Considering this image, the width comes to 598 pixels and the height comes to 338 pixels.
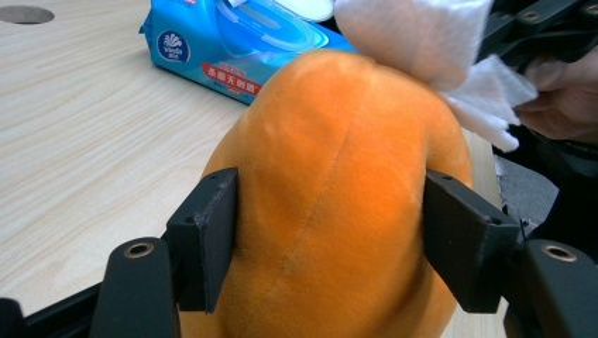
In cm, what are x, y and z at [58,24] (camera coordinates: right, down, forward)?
(-25.0, -15.1, 31.7)

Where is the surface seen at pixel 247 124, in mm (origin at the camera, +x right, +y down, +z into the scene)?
(-16, -14, 95)

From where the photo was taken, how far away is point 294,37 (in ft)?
0.95

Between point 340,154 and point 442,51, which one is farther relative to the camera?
point 442,51

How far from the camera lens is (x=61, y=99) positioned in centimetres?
24.0

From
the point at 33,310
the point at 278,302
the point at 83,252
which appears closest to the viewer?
the point at 278,302

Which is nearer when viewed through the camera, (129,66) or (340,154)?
(340,154)

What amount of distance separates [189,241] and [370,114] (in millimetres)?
57

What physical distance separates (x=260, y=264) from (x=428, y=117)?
0.06m

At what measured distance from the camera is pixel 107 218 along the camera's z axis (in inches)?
7.02

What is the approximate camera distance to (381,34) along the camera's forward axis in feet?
0.33

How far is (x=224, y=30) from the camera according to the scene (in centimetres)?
26.1

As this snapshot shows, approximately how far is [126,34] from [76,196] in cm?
23.2

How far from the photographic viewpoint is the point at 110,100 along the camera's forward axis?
0.25 m

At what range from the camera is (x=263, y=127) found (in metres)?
0.09

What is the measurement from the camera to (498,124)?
11.7cm

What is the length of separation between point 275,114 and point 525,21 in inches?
4.05

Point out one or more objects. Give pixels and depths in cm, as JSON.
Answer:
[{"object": "orange plush ball", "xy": [332, 211], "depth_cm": 8.0}, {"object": "wipe", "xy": [422, 42], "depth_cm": 10.5}, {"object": "pack", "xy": [233, 49], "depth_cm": 25.9}]
